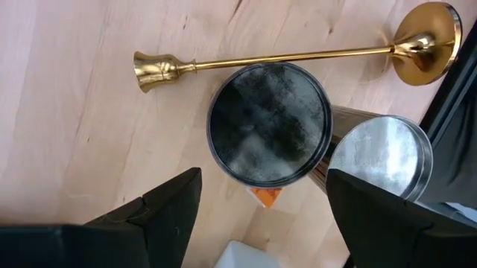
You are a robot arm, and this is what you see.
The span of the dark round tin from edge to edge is 7.8 cm.
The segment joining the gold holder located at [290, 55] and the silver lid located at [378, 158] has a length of 10.6 cm.
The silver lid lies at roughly 16.9 cm from the camera.
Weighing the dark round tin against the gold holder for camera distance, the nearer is the dark round tin.
